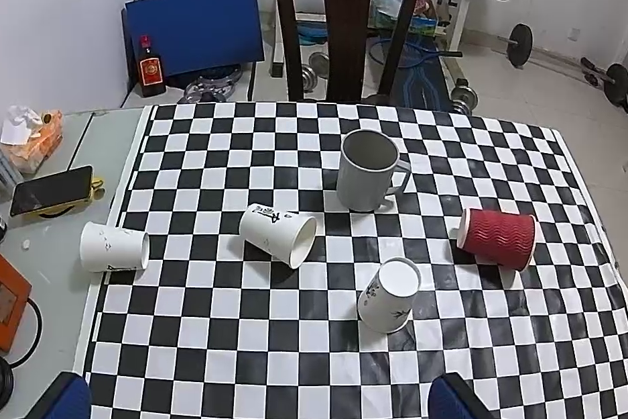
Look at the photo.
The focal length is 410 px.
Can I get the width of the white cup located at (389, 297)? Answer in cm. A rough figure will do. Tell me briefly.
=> The true width of the white cup located at (389, 297) is 6 centimetres.
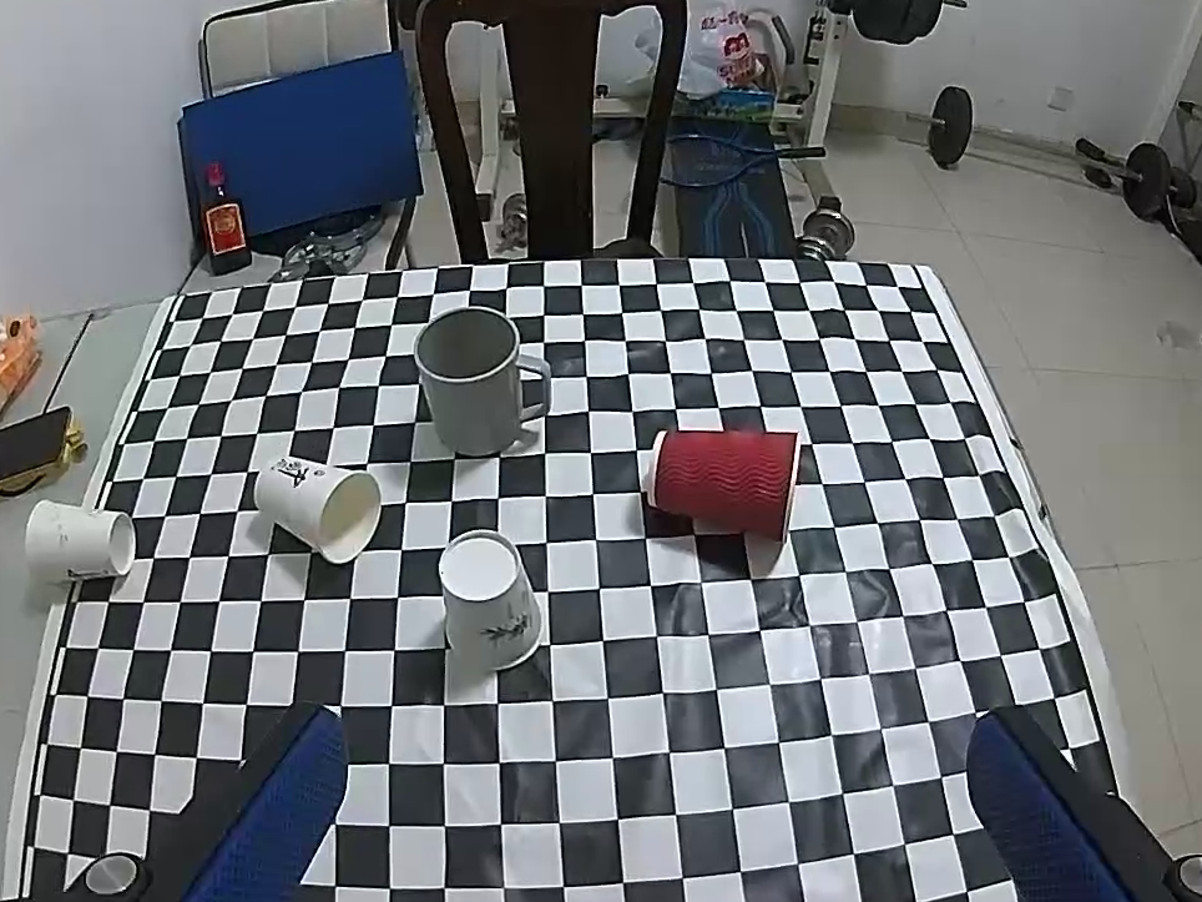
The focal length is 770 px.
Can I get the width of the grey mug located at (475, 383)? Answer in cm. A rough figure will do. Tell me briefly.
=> The true width of the grey mug located at (475, 383) is 9 centimetres.
